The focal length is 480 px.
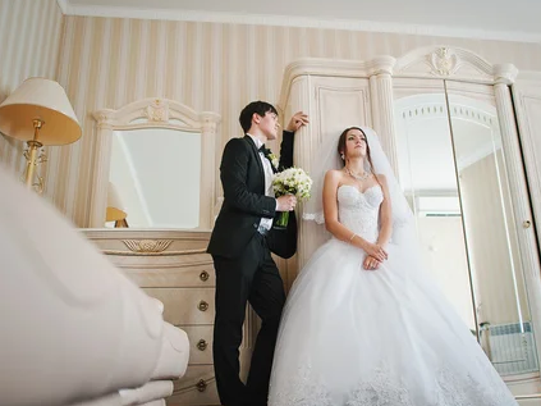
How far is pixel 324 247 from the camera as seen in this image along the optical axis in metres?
2.72

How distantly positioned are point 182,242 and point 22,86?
1472 millimetres

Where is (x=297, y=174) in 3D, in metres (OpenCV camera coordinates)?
(0.16, -0.16, 2.77)

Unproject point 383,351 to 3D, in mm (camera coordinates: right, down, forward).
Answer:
(488, 641, 2075)

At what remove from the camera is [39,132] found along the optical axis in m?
3.47

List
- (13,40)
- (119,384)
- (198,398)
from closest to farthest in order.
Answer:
(119,384) < (198,398) < (13,40)

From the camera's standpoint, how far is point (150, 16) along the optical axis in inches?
180

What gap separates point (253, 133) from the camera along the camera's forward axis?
10.1ft

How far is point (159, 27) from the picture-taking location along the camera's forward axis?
15.0ft

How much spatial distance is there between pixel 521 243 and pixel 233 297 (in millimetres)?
1962

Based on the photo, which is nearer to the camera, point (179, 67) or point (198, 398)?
point (198, 398)

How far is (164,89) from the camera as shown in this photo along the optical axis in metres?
4.37

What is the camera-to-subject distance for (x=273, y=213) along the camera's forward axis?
2.68 metres

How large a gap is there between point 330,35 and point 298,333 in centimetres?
341

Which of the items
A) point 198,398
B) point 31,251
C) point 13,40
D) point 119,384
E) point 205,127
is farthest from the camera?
point 205,127

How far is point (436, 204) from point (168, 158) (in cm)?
224

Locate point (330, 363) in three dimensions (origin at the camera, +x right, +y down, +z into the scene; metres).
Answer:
(0.26, 0.67, 2.04)

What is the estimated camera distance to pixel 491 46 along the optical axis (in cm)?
492

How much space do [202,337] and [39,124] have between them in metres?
1.82

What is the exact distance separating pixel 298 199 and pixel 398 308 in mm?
953

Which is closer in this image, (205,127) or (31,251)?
(31,251)

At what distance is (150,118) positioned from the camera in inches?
166

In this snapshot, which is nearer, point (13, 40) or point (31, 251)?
point (31, 251)
